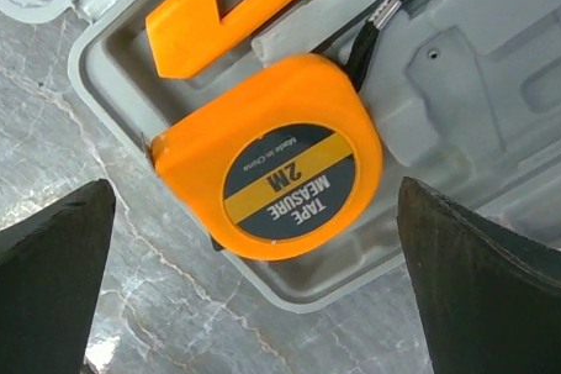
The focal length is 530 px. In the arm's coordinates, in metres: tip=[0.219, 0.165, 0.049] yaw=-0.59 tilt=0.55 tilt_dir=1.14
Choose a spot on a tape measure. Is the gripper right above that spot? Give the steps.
Tape measure: pixel (266, 161)
Where the gripper would land: (255, 186)
Offset right in the picture ≈ 0.002 m
Offset up in the picture ≈ 0.007 m
Picture right, in the arm's axes = (cos(yaw), sin(yaw)) = (cos(-0.59), sin(-0.59)) = (0.831, -0.556)
Picture up, in the arm's axes = (-sin(yaw), cos(yaw)) = (0.556, 0.831)
Move = offset right · picture right + offset up · picture up = 0.002 · (0.831, -0.556) + 0.007 · (0.556, 0.831) = (0.006, 0.005) m
Goal = tip + move = (0.219, 0.165) + (0.006, 0.005) = (0.225, 0.170) m
Length of the move = √(0.006² + 0.005²) = 0.008 m
Lined up (within 0.02 m)? 0.008 < 0.02, so yes
